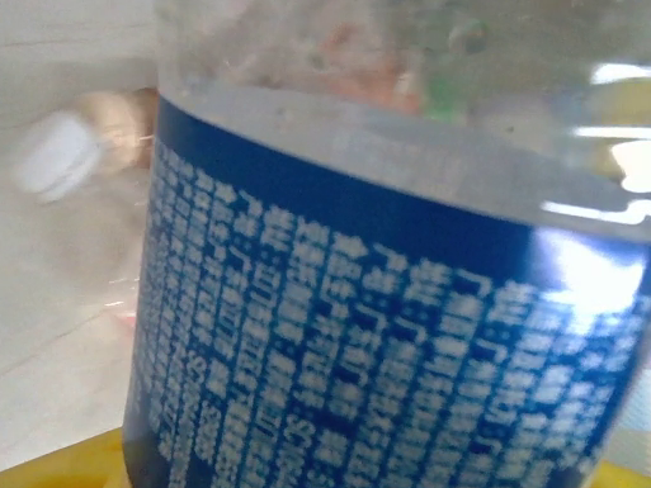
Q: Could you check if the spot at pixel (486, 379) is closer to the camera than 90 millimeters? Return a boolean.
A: True
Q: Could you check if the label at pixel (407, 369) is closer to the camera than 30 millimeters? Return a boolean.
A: False
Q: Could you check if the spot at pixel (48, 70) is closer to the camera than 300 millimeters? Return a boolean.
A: True
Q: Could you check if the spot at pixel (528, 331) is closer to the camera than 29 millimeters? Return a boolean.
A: False
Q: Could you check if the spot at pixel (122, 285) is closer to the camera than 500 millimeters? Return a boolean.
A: True
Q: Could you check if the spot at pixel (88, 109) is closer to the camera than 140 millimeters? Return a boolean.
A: False
